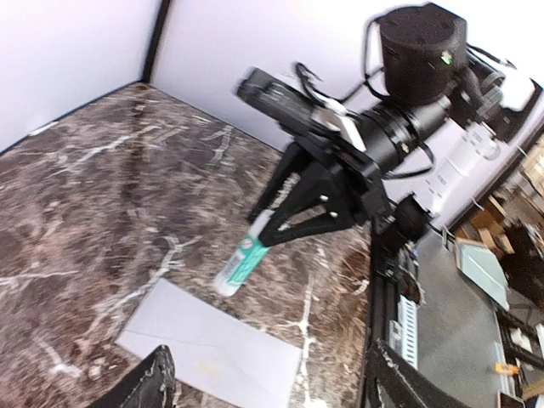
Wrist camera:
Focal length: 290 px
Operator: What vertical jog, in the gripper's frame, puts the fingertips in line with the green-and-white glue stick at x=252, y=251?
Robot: 50 mm down
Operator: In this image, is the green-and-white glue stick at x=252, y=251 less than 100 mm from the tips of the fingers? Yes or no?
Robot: no
